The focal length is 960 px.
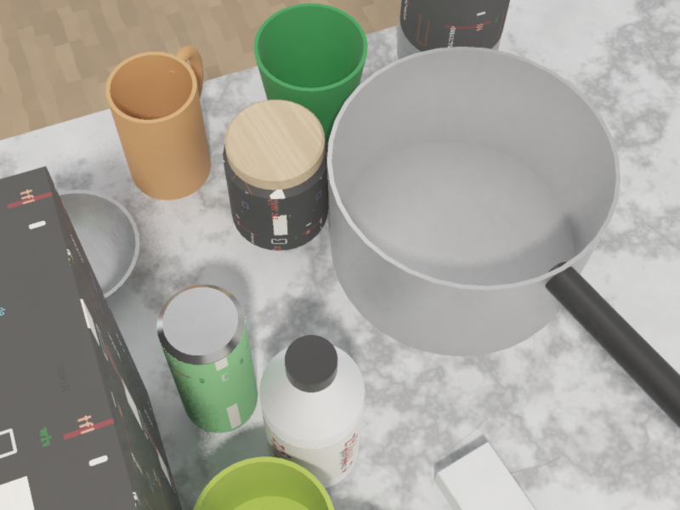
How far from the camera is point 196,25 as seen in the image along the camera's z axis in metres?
2.038

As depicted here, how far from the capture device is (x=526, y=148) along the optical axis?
2.525ft

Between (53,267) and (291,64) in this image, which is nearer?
(53,267)

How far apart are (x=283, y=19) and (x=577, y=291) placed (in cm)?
31.1

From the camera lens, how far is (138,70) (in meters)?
0.721

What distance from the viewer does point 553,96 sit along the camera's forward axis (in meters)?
0.706

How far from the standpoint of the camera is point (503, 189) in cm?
77.6

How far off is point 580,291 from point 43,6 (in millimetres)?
1745

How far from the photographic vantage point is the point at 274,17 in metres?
0.730

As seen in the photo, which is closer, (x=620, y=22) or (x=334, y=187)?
(x=334, y=187)

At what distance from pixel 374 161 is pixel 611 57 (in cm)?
24.4

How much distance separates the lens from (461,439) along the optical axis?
2.226 feet

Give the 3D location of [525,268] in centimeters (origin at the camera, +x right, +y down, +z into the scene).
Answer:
(14.4, 1.0, 74.1)

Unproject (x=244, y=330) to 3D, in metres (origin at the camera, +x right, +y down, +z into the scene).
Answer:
(-0.057, 0.045, 0.575)

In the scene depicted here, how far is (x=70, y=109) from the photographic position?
192.7cm

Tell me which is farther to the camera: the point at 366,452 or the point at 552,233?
the point at 552,233

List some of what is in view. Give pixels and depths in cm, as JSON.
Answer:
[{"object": "can", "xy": [209, 356], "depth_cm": 56.3}, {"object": "pot", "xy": [478, 208], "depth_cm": 76.7}, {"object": "bottle", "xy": [314, 408], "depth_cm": 55.3}, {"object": "jar", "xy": [276, 174], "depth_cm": 66.3}]

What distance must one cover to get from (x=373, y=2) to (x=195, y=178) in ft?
4.646
